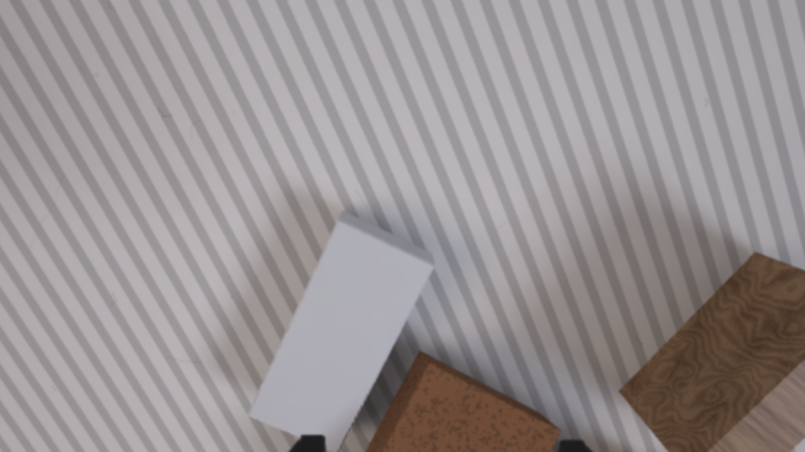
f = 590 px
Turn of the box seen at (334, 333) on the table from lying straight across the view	64 degrees
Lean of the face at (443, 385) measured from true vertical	77 degrees
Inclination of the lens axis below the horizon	80 degrees
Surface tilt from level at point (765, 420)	0 degrees
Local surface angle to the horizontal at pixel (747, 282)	90 degrees
